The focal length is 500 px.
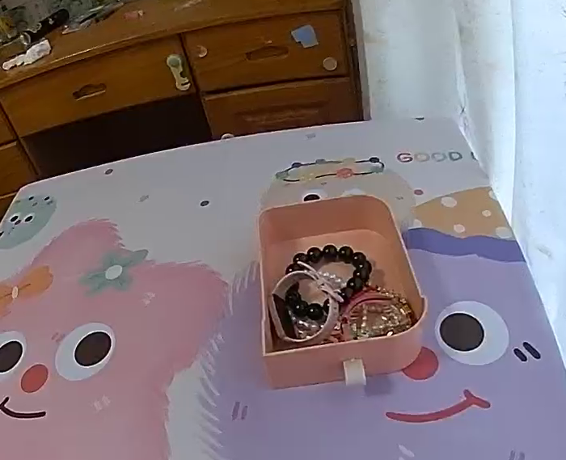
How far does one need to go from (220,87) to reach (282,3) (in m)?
0.24

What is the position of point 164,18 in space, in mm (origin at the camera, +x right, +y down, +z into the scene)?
(-254, -505, 1059)

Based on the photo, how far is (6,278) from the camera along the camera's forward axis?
56.8 cm

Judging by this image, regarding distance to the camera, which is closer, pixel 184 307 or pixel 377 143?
pixel 184 307

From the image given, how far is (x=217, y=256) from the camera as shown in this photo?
1.716ft

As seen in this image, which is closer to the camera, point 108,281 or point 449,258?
point 449,258

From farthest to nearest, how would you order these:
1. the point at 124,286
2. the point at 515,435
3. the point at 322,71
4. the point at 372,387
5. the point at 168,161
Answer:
the point at 322,71
the point at 168,161
the point at 124,286
the point at 372,387
the point at 515,435

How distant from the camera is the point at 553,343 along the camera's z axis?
15.13 inches

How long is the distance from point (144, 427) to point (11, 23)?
156.9 cm

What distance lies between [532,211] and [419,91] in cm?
36.0

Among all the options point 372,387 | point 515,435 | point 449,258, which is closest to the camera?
point 515,435

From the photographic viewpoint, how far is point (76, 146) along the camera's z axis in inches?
47.19

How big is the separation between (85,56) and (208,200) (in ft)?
2.19

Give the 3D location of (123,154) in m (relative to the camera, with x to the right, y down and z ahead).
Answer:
(-0.402, -0.207, 1.228)

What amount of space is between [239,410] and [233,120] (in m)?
0.88

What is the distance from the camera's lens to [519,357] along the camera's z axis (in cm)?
37.9

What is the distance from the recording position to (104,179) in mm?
688

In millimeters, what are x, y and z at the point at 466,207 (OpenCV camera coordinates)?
(203, -33, 527)

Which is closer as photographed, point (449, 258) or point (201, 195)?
point (449, 258)

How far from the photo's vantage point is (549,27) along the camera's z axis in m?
0.29

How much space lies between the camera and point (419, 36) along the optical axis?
2.167 feet

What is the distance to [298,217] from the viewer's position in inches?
19.79

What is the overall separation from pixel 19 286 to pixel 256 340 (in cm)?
32.8
